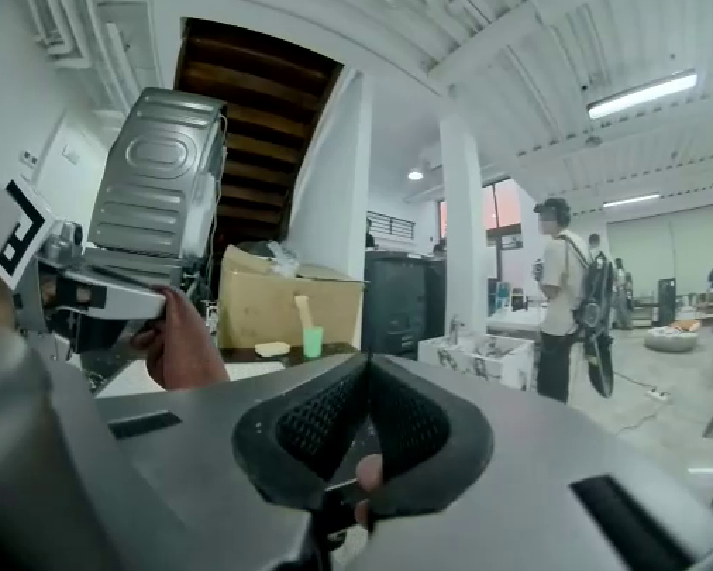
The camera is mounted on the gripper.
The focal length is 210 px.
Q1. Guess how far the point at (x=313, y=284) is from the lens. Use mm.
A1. Roughly 802 millimetres from the viewpoint.

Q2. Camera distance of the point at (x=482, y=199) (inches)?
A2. Depth: 58.0 inches.

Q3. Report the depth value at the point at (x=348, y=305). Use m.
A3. Close to 0.897 metres.

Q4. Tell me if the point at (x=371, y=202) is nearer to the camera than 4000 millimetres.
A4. no

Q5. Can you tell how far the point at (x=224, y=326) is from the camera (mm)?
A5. Its depth is about 686 millimetres.

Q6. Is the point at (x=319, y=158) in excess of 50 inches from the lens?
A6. yes

